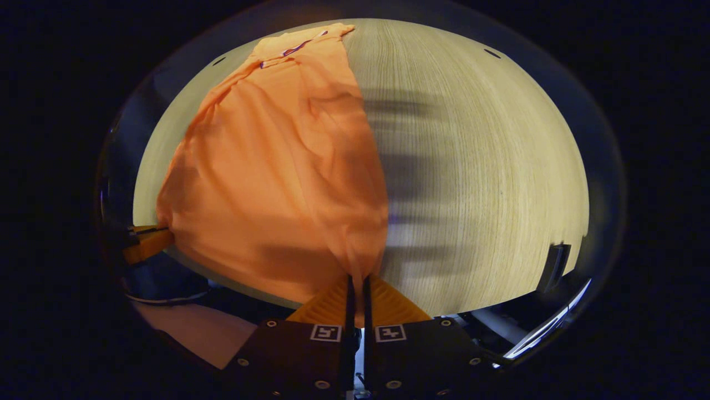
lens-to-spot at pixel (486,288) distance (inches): 5
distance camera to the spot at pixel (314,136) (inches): 6
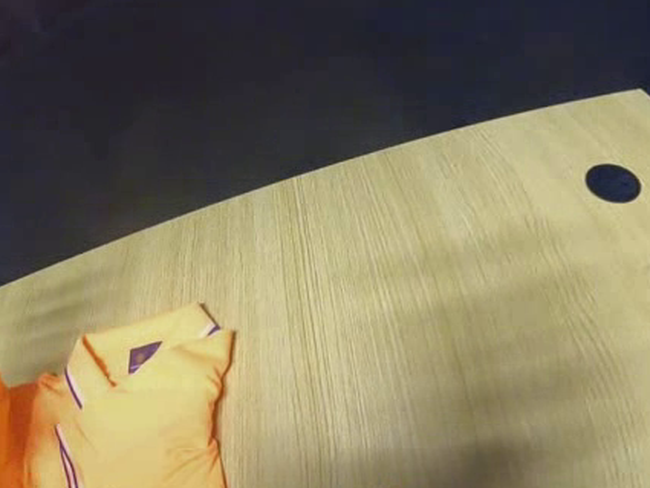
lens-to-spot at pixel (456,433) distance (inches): 12
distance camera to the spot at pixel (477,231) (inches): 17
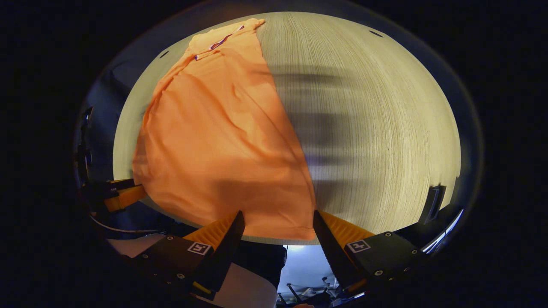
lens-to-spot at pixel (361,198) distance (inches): 5
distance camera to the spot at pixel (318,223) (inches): 5
